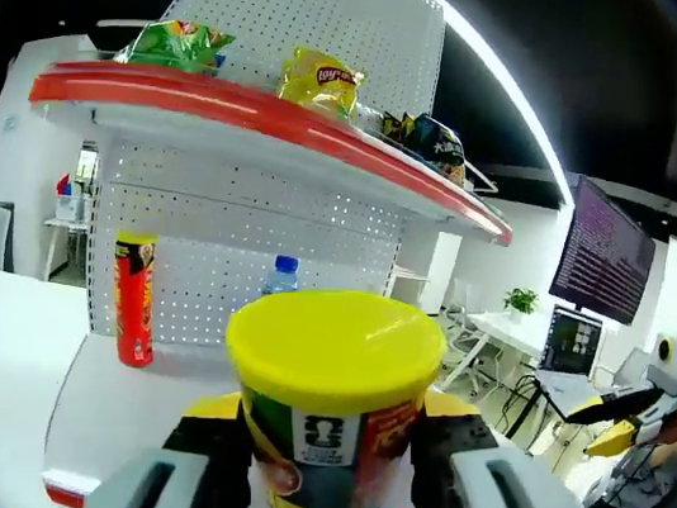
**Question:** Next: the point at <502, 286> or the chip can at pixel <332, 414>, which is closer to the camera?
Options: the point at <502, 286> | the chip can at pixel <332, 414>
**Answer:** the chip can at pixel <332, 414>

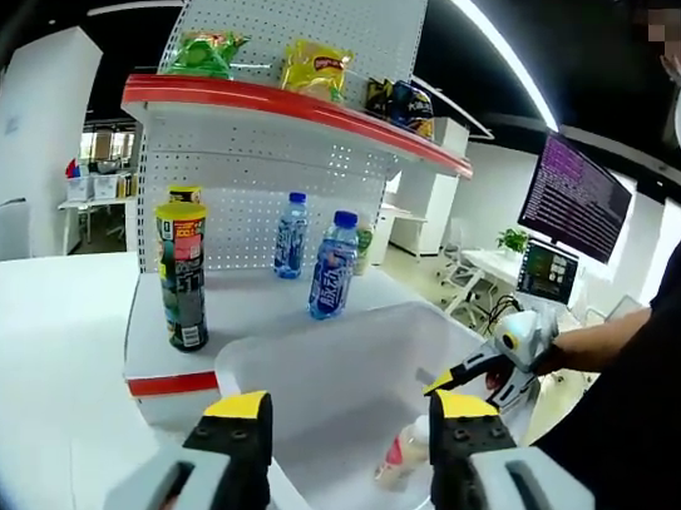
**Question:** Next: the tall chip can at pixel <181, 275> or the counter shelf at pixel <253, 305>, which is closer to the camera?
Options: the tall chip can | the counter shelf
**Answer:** the tall chip can

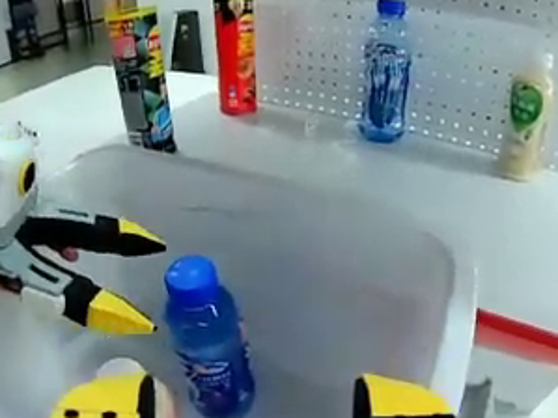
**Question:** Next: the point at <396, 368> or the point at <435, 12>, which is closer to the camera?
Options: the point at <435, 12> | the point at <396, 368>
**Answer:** the point at <396, 368>

